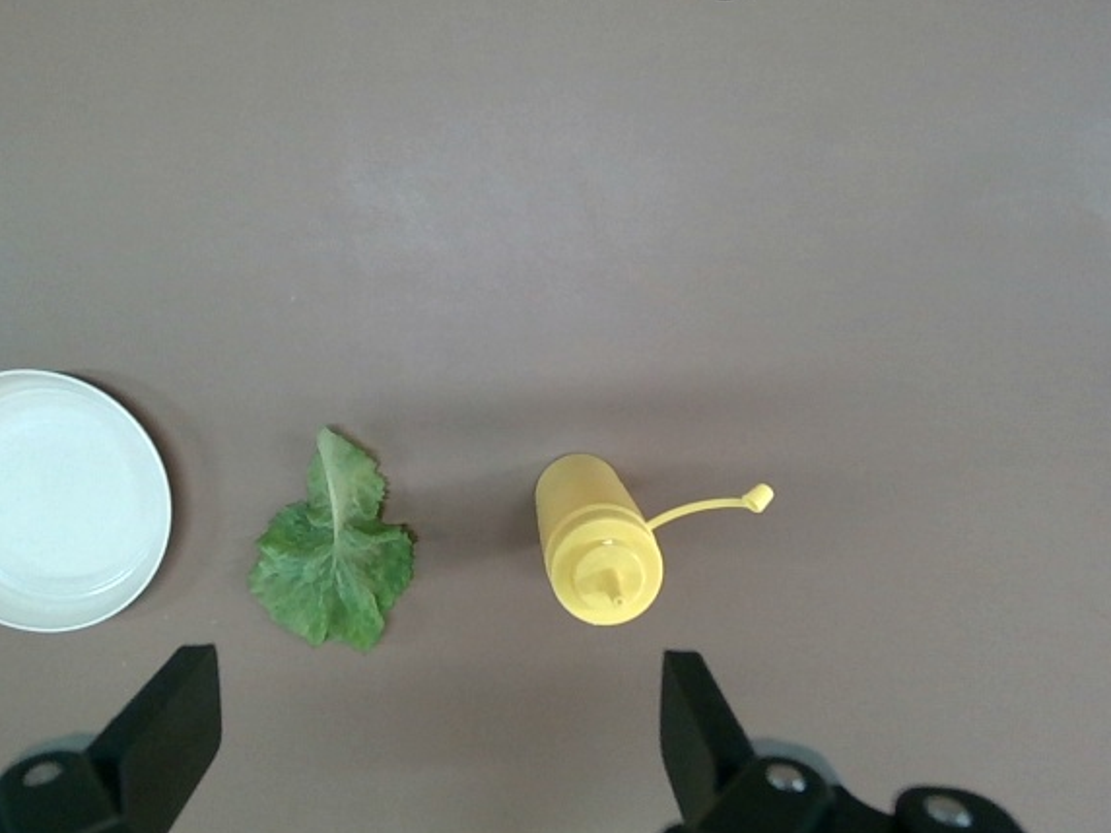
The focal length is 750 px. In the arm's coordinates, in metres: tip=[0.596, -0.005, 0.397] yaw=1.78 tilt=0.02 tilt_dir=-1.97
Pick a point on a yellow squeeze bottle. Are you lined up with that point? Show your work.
Yellow squeeze bottle: pixel (603, 556)
Where the gripper would land: (488, 419)
Offset right in the picture: about 0.064 m
Offset up in the picture: about -0.050 m
Picture right, in the arm's axes = (cos(yaw), sin(yaw)) = (cos(1.78), sin(1.78)) = (-0.208, 0.978)
Picture up, in the arm's axes = (-sin(yaw), cos(yaw)) = (-0.978, -0.208)
Move = offset right * picture right + offset up * picture up = 0.064 * (-0.208, 0.978) + (-0.050) * (-0.978, -0.208) = (0.036, 0.073) m
New position = tip + move = (0.596, -0.005) + (0.036, 0.073) = (0.632, 0.068) m
Distance to move = sqrt(0.036^2 + 0.073^2) = 0.081 m
Lined up (within 0.02 m)? 0.081 >= 0.02, so no
